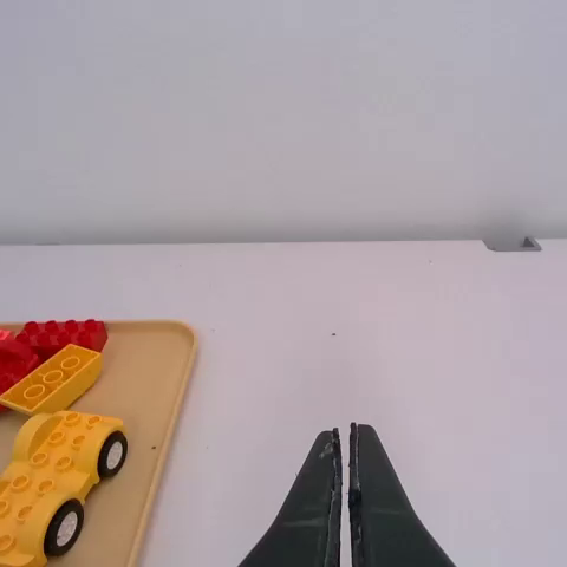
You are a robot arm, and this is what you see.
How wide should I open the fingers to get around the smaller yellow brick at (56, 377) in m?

0.036

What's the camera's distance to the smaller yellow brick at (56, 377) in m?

0.333

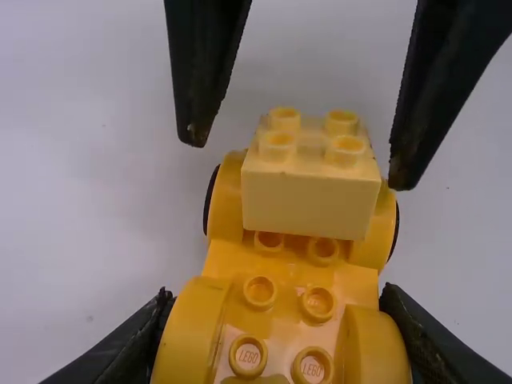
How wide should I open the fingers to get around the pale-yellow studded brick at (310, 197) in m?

0.033

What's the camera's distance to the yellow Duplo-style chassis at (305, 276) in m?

0.091

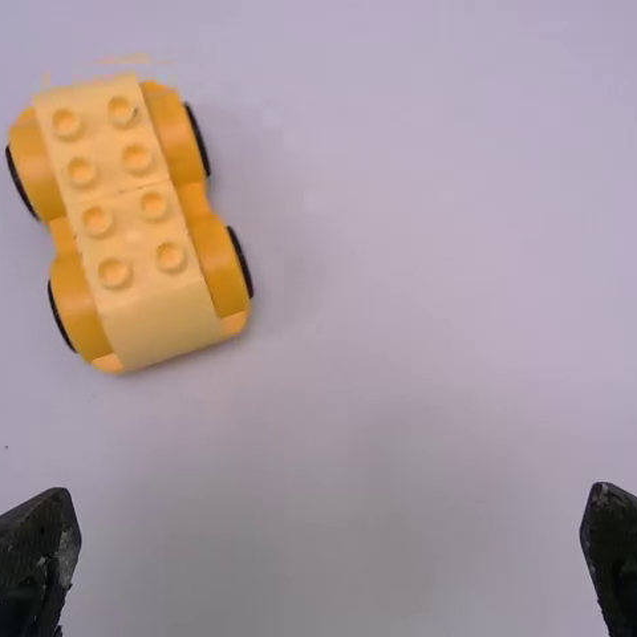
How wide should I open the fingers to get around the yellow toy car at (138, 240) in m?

0.050

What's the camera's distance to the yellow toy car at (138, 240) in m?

0.151

